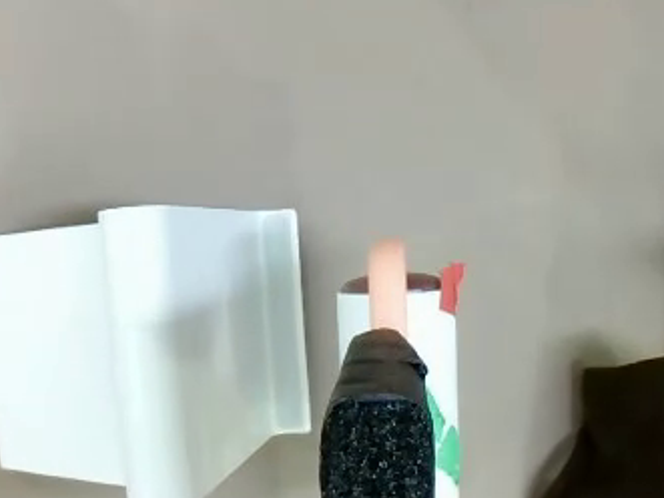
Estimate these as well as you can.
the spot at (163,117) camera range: 32.7 centimeters
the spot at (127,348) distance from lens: 23.8 centimeters
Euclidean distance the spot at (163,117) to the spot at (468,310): 19.1 centimeters
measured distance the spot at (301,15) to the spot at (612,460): 29.8 centimeters
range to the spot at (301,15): 35.3 centimeters
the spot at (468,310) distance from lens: 39.2 centimeters
